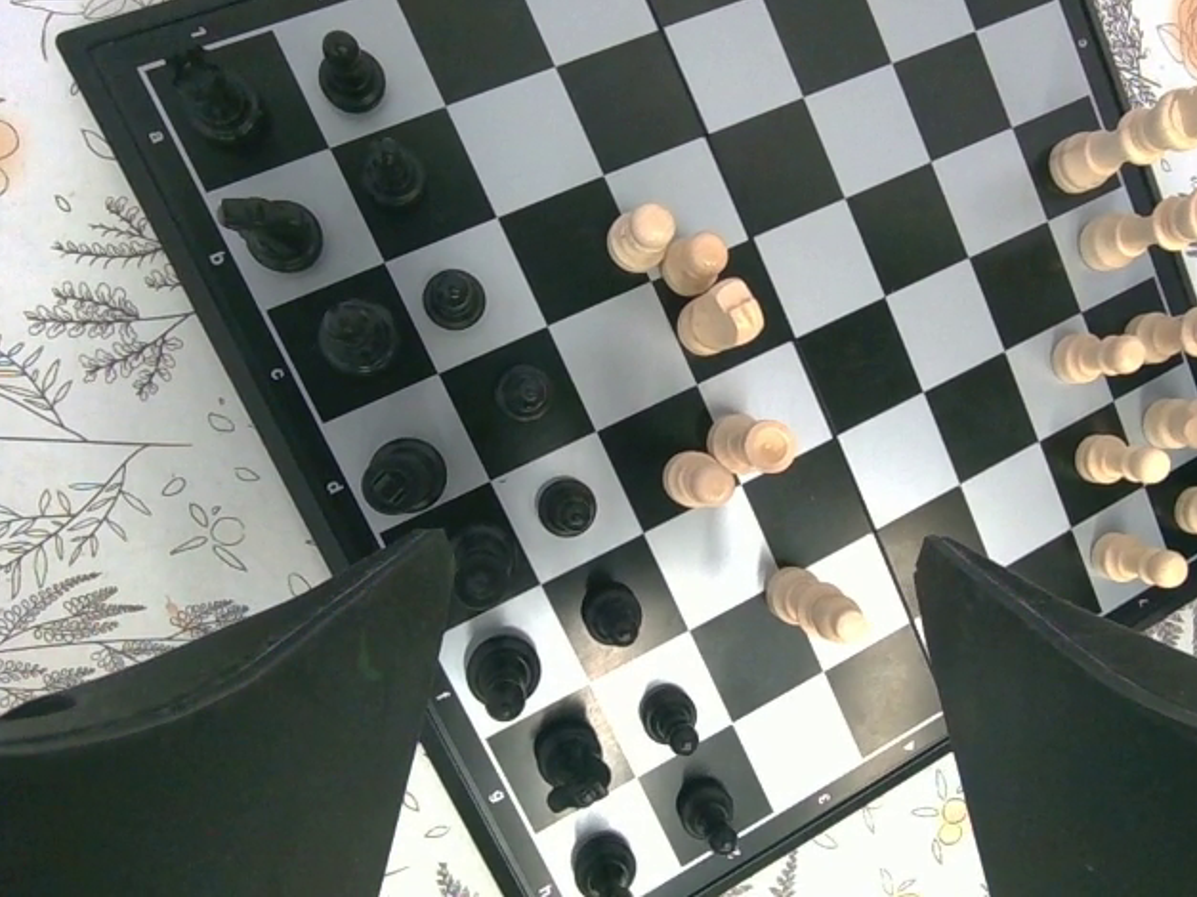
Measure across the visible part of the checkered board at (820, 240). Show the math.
Actual size ≈ 27.6 cm
Edge pixels: (303, 509), (1111, 89)
Size in pixels = √((1111 − 303)² + (509 − 89)²) = 911 px
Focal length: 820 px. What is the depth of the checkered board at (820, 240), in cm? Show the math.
Distance from the camera = focal length × actual size ÷ size in pixels = 820 × 27.6 ÷ 911 = 24.8 cm
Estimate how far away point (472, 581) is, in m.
0.215
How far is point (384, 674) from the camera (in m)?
0.117
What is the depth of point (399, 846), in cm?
23.4
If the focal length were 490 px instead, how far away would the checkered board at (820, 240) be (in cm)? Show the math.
Distance from the camera = focal length × actual size ÷ size in pixels = 490 × 27.6 ÷ 911 = 14.8 cm
